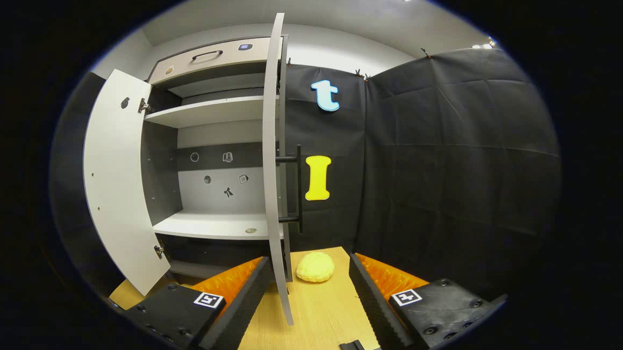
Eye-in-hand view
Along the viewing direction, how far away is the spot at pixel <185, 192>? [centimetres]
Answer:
66.6 centimetres, roughly.
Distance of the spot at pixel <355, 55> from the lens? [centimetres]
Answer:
Roughly 125.2 centimetres.
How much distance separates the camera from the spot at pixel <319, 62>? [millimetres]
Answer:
Its depth is about 1157 millimetres.
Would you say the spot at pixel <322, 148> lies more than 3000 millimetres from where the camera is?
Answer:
no
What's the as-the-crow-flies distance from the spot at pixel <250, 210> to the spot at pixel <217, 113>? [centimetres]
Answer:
The distance is about 50.4 centimetres.
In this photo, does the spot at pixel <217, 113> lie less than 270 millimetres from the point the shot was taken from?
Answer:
no
